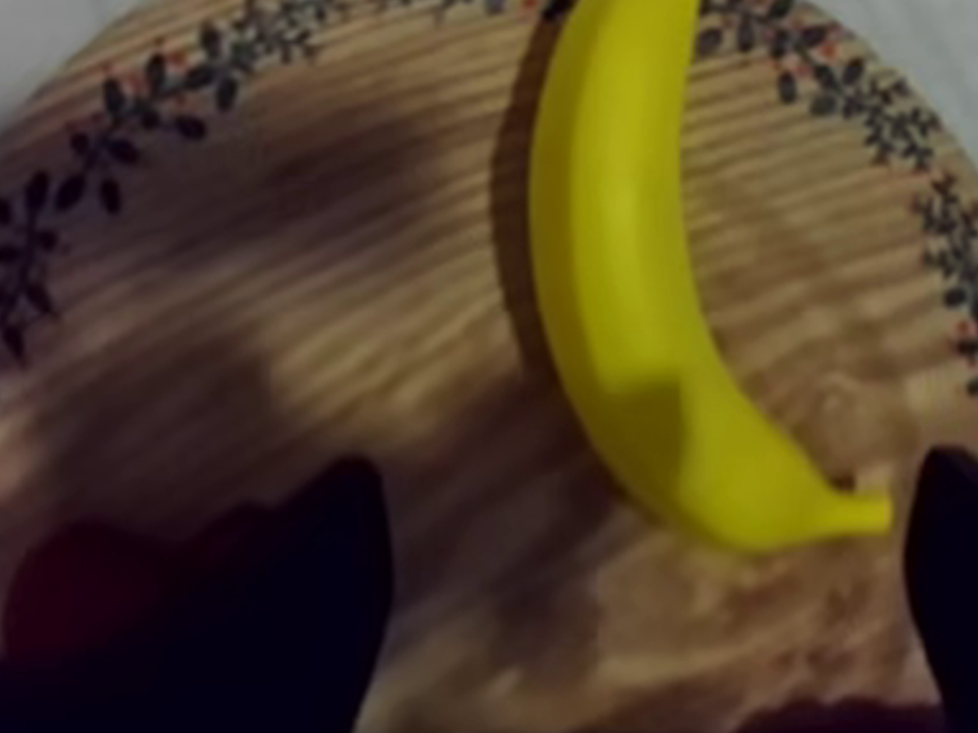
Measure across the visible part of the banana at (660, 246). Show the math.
Actual span ≈ 13.6 cm
Endpoints: (579, 2), (761, 550)
Span in the image = √((761 − 579)² + (550 − 2)²) = 577 px
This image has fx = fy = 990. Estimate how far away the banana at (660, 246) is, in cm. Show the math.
Depth = focal length × actual span / span in the image = 990 × 13.6 / 577 = 23.3 cm
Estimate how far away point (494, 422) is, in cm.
23.8
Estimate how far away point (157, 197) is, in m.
0.204
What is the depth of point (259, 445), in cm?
21.8
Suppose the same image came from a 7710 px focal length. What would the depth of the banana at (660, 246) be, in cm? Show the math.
Depth = focal length × actual span / span in the image = 7710 × 13.6 / 577 = 181.7 cm
